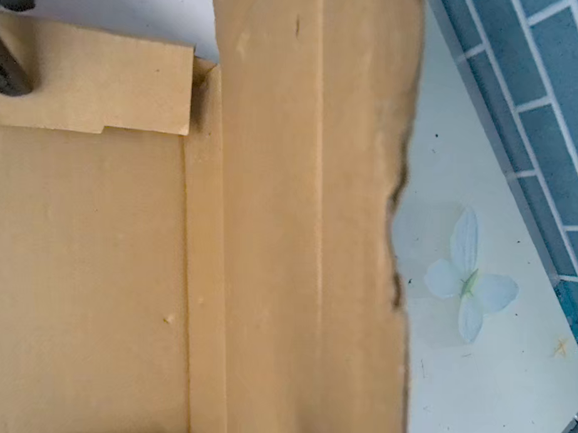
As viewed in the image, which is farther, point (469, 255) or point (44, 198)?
point (469, 255)

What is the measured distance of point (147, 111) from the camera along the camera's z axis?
0.844 ft

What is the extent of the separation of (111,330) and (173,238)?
0.227ft

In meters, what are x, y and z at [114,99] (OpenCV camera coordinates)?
(-0.097, -0.059, 0.249)

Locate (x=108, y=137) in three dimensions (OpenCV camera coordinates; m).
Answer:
(-0.114, -0.045, 0.282)

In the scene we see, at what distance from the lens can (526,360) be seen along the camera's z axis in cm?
41.7

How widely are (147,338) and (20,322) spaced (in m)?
0.075

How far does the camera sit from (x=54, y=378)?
0.865 ft

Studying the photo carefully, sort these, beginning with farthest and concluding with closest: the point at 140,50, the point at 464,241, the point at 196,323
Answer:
the point at 464,241 → the point at 196,323 → the point at 140,50

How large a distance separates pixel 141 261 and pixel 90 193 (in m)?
0.051

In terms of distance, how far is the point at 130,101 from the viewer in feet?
0.828

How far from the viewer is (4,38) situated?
222mm

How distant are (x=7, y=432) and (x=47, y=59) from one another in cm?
20.5

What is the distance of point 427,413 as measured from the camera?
37.2cm

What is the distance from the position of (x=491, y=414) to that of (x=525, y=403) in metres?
0.045

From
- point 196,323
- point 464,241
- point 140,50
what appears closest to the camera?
point 140,50

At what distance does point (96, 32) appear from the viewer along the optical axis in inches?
9.38

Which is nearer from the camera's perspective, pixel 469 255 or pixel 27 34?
pixel 27 34

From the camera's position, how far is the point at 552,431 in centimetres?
42.8

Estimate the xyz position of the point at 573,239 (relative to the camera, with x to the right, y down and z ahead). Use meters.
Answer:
(0.292, 0.024, 0.425)

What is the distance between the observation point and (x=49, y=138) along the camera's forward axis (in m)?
0.270

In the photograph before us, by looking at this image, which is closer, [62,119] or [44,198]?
[62,119]

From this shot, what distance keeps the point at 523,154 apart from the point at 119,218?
37.8 cm
